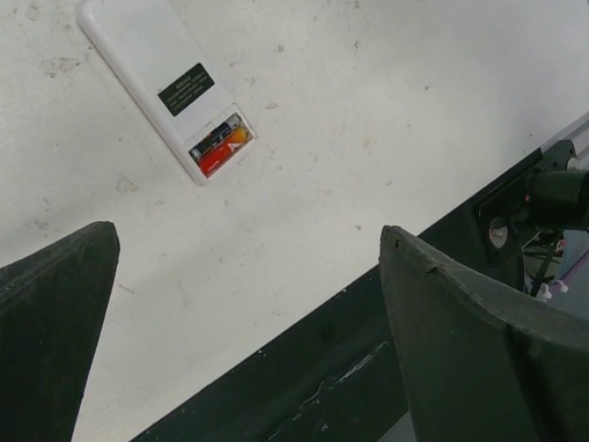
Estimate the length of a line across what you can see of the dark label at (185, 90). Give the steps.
Actual size ~ 3.5 cm
Opposite edges: (165, 106), (207, 73)
Size in the image = sqrt((207 - 165)**2 + (106 - 73)**2) = 53 px
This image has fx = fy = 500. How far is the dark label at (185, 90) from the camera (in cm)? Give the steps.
Distance = focal length * actual size / size in the image = 500 * 3.5 / 53 = 33.0 cm
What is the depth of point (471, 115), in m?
0.495
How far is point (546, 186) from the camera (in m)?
0.506
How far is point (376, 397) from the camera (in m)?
0.415
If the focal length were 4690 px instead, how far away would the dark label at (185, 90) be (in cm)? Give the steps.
Distance = focal length * actual size / size in the image = 4690 * 3.5 / 53 = 309.7 cm
